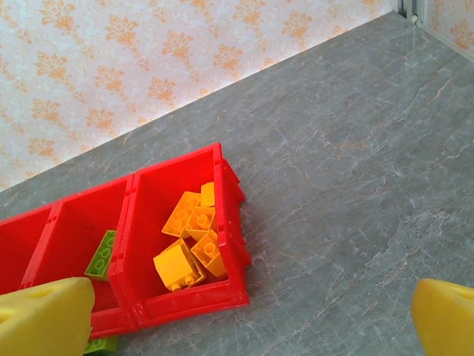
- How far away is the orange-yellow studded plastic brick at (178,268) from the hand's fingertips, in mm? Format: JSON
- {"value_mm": 254}
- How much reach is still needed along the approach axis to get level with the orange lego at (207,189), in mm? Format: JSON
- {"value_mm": 284}
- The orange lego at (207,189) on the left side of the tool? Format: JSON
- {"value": true}
